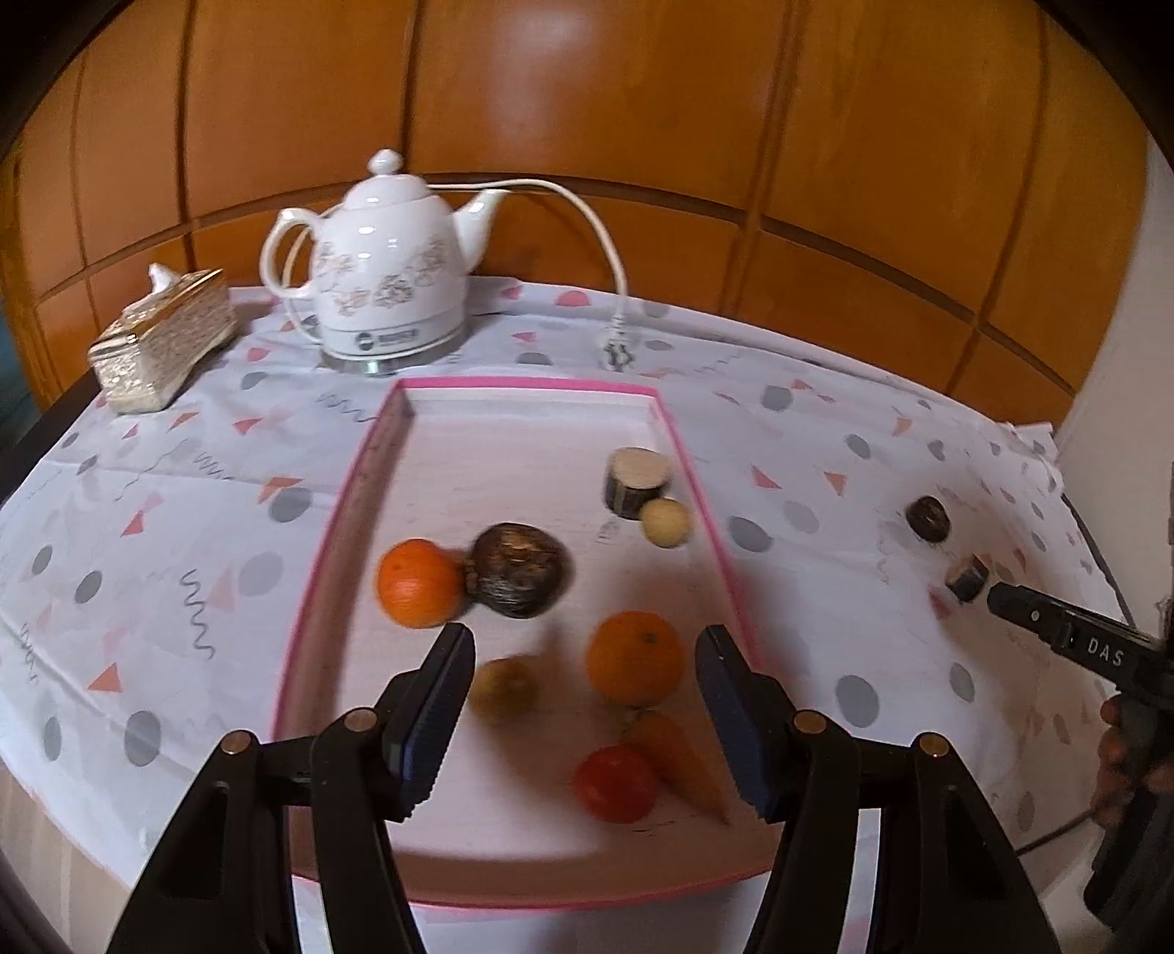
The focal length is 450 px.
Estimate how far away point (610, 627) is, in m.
0.17
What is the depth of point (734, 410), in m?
0.36
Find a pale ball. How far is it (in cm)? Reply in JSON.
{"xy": [664, 522], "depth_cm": 23.5}
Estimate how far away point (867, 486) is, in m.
0.34
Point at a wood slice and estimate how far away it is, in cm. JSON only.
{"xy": [636, 476], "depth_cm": 24.7}
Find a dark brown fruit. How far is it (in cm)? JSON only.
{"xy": [523, 570], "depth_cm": 19.5}
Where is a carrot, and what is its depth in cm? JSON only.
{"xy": [678, 759], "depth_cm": 14.9}
